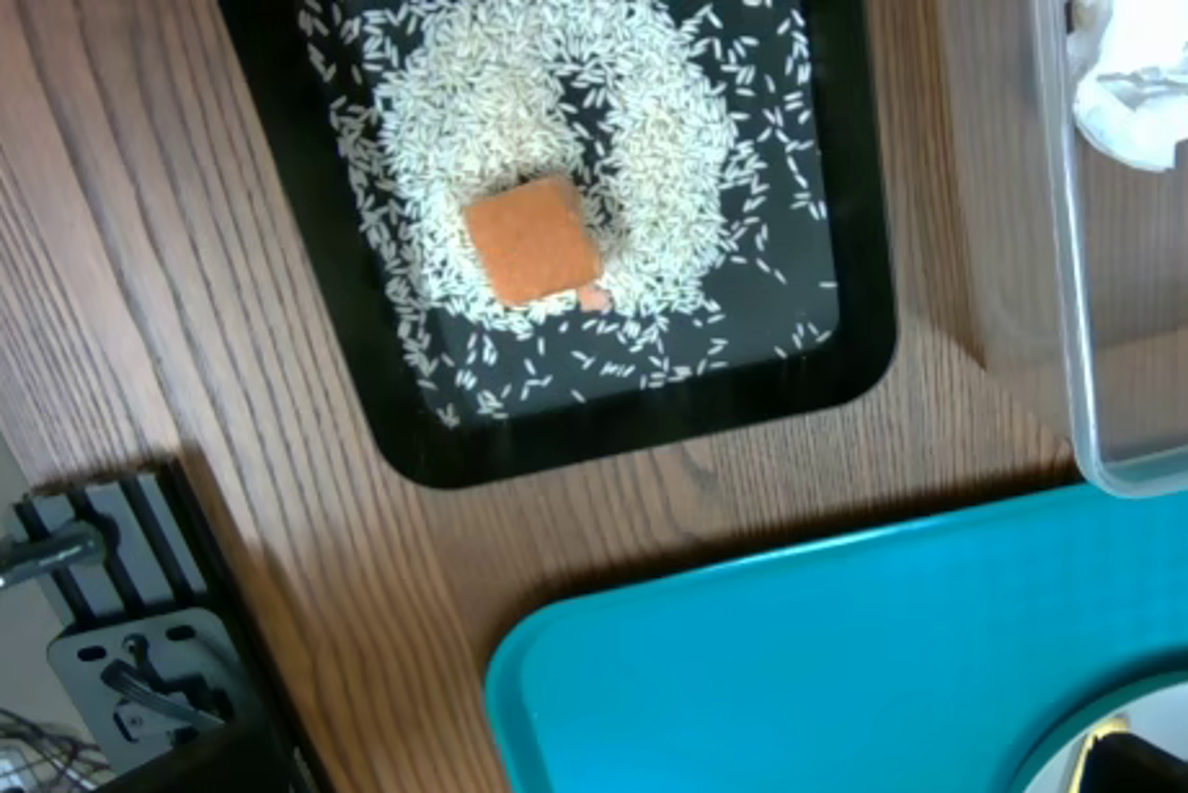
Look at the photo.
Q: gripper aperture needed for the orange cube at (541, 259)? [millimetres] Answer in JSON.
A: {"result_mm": 36}
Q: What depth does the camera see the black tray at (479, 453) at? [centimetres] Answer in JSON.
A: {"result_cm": 32.5}
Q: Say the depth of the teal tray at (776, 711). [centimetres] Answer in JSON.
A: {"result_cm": 39.3}
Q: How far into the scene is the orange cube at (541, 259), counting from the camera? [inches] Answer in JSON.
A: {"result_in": 11.2}
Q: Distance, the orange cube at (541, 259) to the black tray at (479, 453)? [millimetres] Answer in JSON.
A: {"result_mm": 83}
